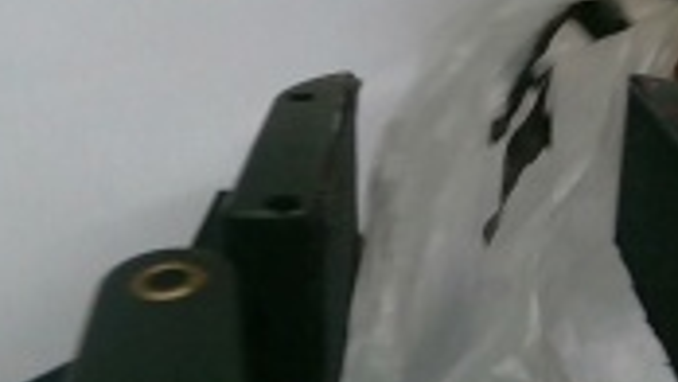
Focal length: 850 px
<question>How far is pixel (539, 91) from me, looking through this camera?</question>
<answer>Pixel (539, 91) sits about 13.5cm away.</answer>
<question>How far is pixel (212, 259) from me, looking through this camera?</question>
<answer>Pixel (212, 259) sits about 7.3cm away.</answer>
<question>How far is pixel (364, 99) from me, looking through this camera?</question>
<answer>Pixel (364, 99) sits about 15.1cm away.</answer>
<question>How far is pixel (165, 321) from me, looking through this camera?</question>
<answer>Pixel (165, 321) sits about 6.6cm away.</answer>
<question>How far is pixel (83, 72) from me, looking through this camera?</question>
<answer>Pixel (83, 72) sits about 15.3cm away.</answer>
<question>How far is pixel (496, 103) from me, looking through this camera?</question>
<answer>Pixel (496, 103) sits about 13.7cm away.</answer>
